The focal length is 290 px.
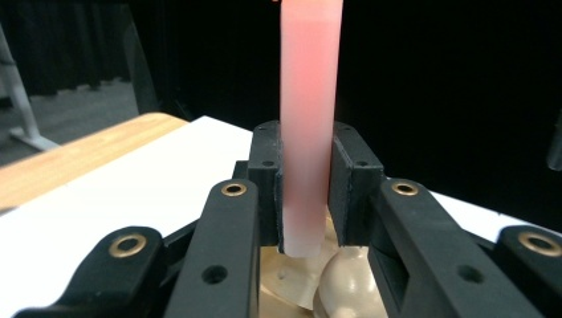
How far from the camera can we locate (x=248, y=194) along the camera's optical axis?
74mm

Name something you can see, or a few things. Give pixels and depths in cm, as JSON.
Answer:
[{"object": "highlighter", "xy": [308, 133], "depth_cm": 9.2}, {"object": "holder", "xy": [345, 284], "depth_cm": 9.3}]

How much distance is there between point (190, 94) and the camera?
42.16 inches

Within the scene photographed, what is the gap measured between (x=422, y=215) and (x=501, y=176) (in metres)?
0.526

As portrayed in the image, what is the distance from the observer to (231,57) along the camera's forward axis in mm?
857

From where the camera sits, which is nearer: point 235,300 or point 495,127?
point 235,300

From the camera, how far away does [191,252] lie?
56 mm

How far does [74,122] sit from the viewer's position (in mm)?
1618

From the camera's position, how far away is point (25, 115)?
131.1 centimetres

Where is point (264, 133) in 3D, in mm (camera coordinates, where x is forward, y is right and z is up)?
(104, -6, 9)

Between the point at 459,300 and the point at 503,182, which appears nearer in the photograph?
the point at 459,300

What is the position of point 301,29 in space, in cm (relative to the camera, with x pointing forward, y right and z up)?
(8.1, 0.6, 3.7)

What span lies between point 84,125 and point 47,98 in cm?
49.0

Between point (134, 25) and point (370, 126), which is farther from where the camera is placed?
point (134, 25)

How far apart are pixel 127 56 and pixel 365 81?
107.0cm

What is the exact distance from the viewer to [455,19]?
17.35 inches

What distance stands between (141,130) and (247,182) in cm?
36.3

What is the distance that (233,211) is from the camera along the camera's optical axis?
6.8 cm
